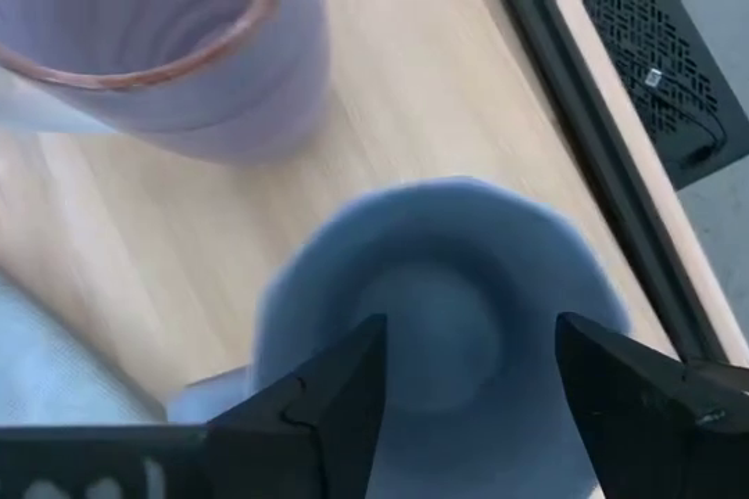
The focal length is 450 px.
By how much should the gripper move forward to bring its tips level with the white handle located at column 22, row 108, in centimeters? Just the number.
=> 15.8
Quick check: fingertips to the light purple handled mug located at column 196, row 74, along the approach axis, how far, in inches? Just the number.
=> 0.6
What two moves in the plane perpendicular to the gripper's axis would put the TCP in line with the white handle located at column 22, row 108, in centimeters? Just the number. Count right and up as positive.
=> [-23.2, 4.4]
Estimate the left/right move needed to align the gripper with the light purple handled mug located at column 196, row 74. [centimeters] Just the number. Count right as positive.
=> -6.5
